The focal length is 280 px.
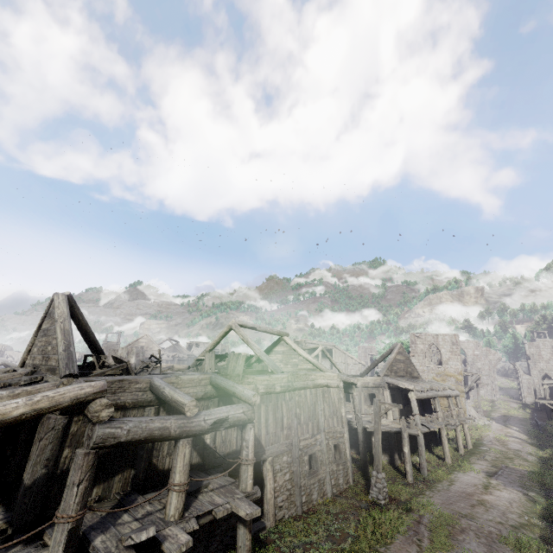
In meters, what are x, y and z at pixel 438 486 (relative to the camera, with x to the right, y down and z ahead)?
(9.61, 12.43, 16.41)

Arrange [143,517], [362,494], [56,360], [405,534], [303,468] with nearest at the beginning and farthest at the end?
[143,517] → [56,360] → [405,534] → [303,468] → [362,494]

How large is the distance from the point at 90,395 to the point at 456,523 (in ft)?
52.3

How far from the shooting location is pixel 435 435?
26359 mm

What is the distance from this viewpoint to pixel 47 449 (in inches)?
265

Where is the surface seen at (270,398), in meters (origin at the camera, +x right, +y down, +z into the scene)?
(-0.26, 5.63, 12.73)

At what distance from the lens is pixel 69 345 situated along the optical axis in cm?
886

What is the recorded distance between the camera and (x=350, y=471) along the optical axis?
1583cm

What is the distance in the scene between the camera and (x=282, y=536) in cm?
1052

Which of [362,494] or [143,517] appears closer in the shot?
[143,517]

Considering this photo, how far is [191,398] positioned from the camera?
24.8 ft

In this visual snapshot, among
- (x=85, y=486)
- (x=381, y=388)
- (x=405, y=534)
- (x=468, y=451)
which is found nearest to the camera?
(x=85, y=486)

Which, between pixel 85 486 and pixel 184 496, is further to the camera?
pixel 184 496

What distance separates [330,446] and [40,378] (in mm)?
13666

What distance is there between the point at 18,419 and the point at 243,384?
7.59 metres

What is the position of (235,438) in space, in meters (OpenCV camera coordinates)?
(-1.59, 6.29, 10.74)

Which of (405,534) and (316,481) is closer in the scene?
(405,534)

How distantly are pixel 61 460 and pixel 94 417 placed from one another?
250cm

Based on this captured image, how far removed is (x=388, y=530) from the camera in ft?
37.4

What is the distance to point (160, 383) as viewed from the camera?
8680 mm

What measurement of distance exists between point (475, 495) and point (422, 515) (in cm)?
516

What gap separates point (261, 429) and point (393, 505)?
816 centimetres

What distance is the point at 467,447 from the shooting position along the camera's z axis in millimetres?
25953
